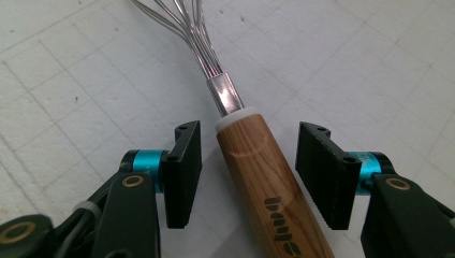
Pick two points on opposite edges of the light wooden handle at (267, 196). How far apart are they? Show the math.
Actual size ≈ 1.9 cm
Opposite edges: (246, 208), (297, 182)
Apparent size = √((297 − 246)² + (208 − 182)²) = 57 px
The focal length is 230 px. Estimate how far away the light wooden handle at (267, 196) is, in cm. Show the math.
Distance = focal length × actual size / apparent size = 230 × 1.9 / 57 = 7.7 cm
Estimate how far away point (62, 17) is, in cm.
13.5
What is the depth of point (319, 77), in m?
0.135
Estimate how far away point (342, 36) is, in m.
0.150
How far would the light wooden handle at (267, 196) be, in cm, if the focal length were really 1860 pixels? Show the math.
Distance = focal length × actual size / apparent size = 1860 × 1.9 / 57 = 62.0 cm
